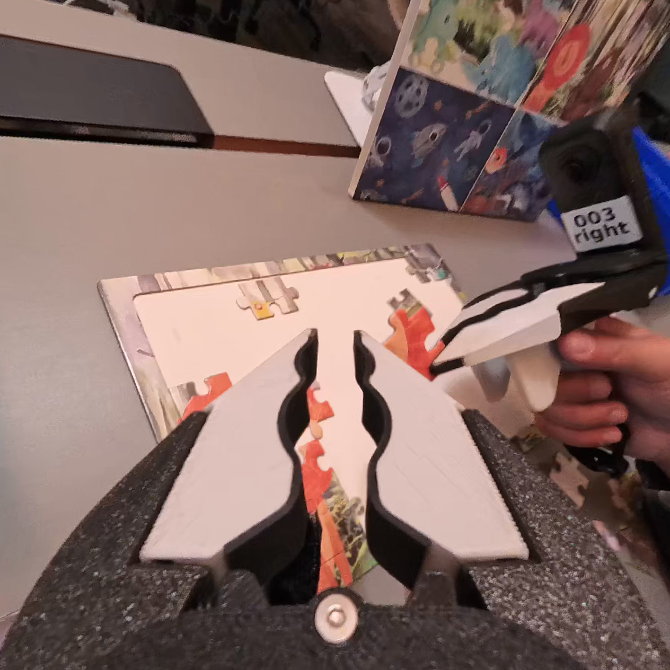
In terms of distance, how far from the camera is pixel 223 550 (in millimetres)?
60

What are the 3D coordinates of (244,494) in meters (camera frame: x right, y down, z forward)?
(-0.017, 0.031, 0.071)

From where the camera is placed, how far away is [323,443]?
0.754ft

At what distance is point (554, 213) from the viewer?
57.7 cm

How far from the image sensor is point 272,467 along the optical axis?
0.077 metres

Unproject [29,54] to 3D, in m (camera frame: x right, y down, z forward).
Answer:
(-0.233, -0.211, 0.318)

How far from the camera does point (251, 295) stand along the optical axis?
0.892 feet

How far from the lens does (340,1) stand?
2.704 m

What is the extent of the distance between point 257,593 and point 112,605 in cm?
2.1

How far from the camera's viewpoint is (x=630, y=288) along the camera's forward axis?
185 mm

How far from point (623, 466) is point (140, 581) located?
0.977ft

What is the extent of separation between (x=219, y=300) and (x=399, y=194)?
23.8 centimetres

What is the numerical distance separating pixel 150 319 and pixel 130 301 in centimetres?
1.6

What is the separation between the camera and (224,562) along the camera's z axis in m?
0.060

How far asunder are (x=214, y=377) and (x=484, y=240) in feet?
1.178

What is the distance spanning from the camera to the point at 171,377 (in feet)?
0.712

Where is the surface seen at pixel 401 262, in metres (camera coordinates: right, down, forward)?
(0.062, -0.065, 0.364)
